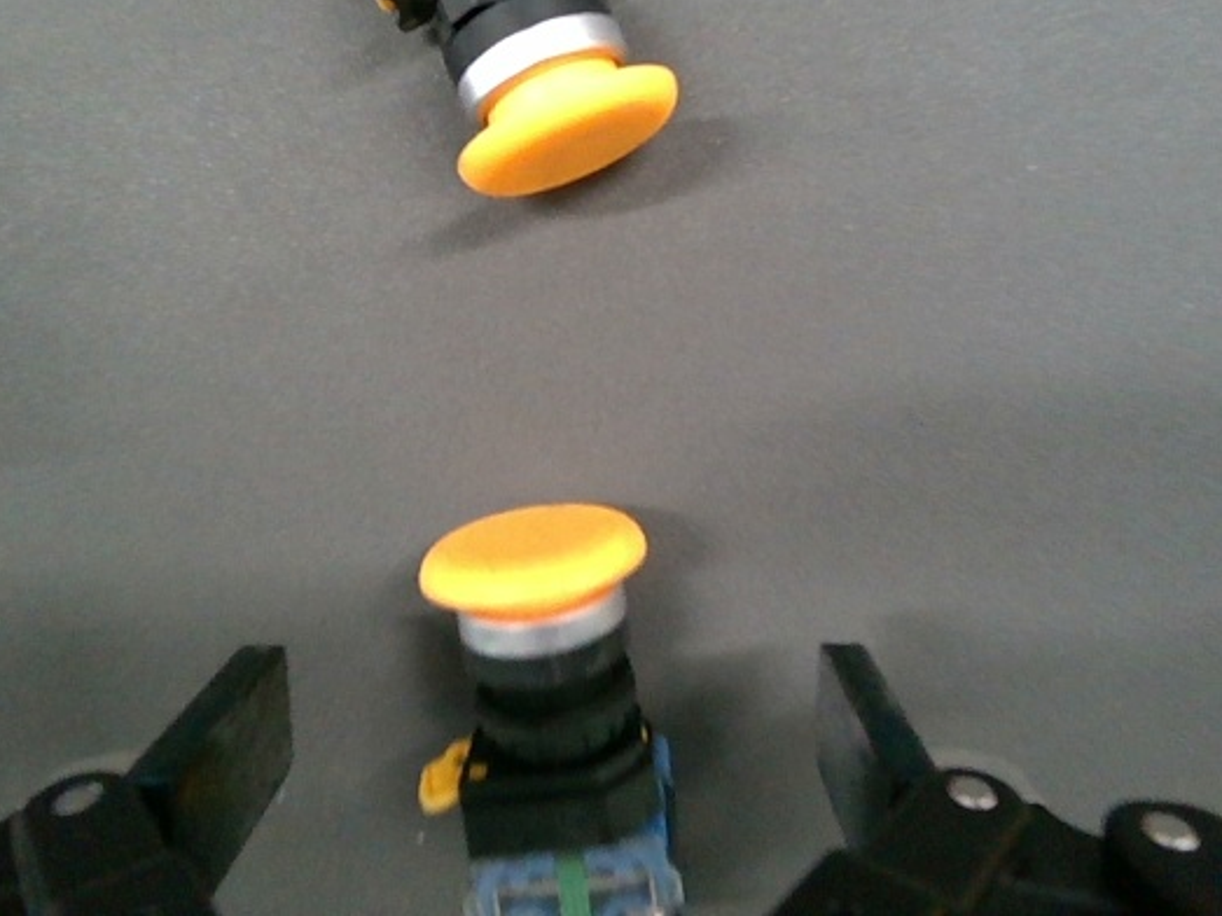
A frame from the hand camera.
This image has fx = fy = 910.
Say the depth of the yellow cap near x=580, y=110. Answer in a sentence. Answer: The yellow cap near x=580, y=110 sits 0.139 metres from the camera.
What would a ruler say the yellow cap near x=580, y=110 is, lengthwise? Answer in a sentence. Answer: The length of the yellow cap near x=580, y=110 is about 0.036 metres.
